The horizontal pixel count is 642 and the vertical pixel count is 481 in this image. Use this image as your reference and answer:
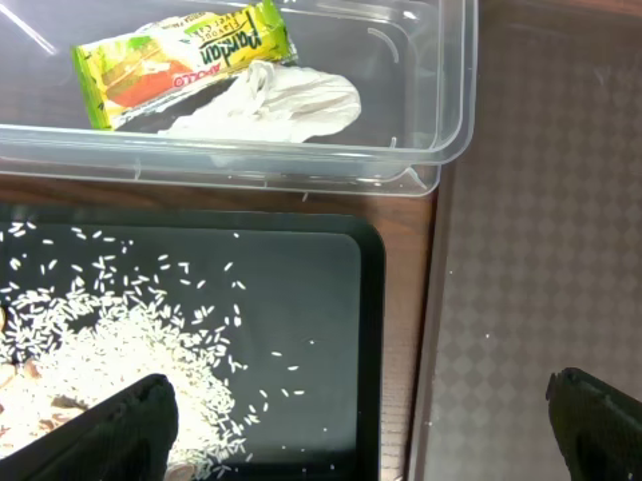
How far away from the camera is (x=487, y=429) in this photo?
0.983 feet

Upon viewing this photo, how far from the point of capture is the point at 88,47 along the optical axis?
0.922ft

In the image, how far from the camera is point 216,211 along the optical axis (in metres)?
0.300

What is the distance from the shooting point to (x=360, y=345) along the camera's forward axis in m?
0.299

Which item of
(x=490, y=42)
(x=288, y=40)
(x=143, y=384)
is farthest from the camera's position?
(x=490, y=42)

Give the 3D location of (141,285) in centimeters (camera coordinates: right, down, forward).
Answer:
(-11.7, 3.0, 29.7)

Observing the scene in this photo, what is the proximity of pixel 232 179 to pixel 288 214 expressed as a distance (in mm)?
44

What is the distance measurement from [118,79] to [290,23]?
11.9 cm

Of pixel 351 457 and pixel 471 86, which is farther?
pixel 351 457

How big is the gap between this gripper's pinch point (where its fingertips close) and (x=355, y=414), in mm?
220

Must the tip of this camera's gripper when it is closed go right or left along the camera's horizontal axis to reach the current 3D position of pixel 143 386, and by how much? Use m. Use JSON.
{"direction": "left", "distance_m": 0.043}

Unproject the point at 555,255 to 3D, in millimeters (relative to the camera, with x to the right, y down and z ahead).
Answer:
(174, 11, 306)

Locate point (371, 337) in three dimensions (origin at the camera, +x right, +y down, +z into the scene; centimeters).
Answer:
(3.5, 6.7, 29.9)

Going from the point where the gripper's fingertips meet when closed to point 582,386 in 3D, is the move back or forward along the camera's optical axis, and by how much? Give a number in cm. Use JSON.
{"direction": "back", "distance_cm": 1.8}

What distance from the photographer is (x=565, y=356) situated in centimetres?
30.3

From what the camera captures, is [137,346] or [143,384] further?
[137,346]

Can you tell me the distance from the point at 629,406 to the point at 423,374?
0.243 m

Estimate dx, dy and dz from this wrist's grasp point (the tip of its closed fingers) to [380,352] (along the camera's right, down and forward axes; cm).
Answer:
(3.3, 4.2, 19.7)

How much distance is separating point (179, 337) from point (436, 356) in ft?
0.575

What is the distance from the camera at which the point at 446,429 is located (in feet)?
0.980

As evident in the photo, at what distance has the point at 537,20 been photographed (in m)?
0.313

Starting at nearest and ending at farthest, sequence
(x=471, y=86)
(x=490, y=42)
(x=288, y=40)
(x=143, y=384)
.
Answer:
(x=143, y=384)
(x=471, y=86)
(x=288, y=40)
(x=490, y=42)

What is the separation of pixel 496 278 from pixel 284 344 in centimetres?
15.8

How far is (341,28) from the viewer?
30.6cm

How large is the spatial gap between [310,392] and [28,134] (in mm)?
217

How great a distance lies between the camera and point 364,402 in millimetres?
296
